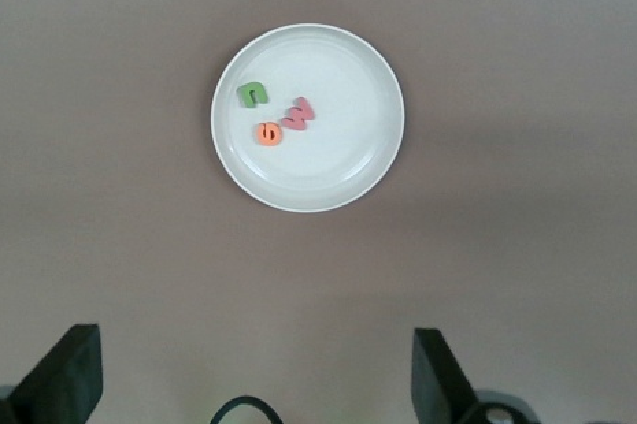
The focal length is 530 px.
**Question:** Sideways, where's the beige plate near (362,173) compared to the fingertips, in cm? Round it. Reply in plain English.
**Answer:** The lateral move that lines the hand up with the beige plate near (362,173) is 9 cm right.

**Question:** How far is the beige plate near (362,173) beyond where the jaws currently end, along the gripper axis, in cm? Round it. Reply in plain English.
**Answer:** Along the tool axis, the beige plate near (362,173) sits beyond the tool tip by 41 cm.

